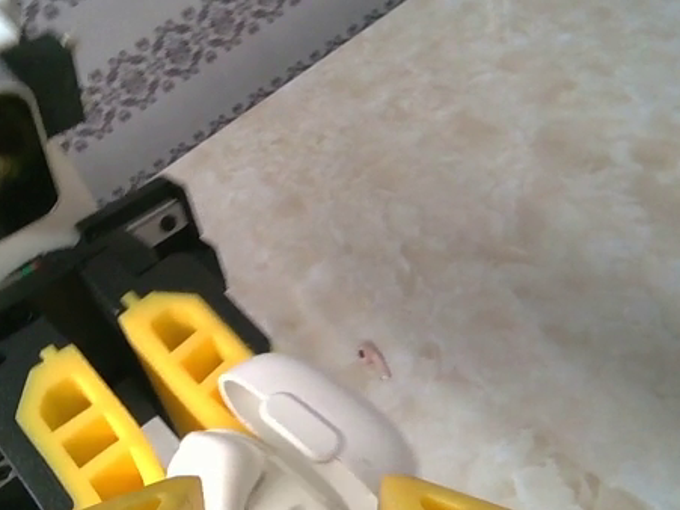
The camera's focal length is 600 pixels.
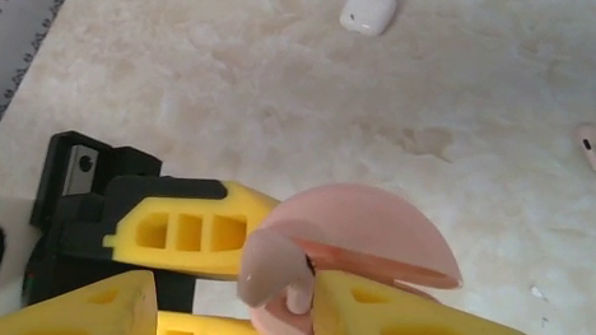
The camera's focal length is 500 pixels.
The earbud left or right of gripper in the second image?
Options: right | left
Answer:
right
